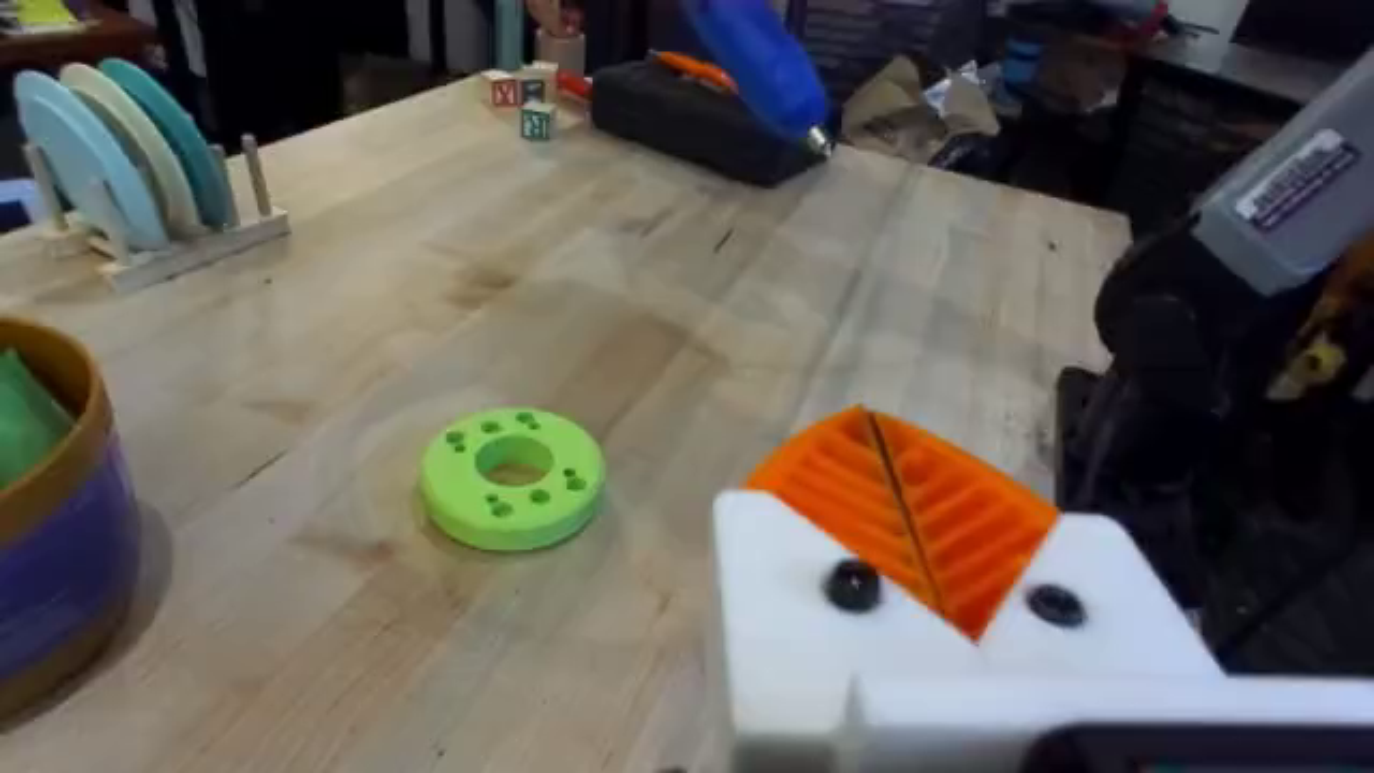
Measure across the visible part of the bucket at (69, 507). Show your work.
True size ~ 12.5 cm
Edge pixels: (69, 338), (69, 677)
Size in the image = 677 - 338 = 339 px
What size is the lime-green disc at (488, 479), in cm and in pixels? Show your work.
True size ~ 8.6 cm
Edge pixels: (421, 479), (604, 479)
Size in the image = 604 - 421 = 183 px
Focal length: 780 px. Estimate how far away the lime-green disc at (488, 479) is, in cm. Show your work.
Depth = focal length * true size / size in the image = 780 * 8.6 / 183 = 36.7 cm
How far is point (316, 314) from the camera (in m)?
0.51
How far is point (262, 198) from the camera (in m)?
0.56
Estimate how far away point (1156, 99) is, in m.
1.69
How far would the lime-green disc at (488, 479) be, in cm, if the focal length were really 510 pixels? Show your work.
Depth = focal length * true size / size in the image = 510 * 8.6 / 183 = 24.0 cm
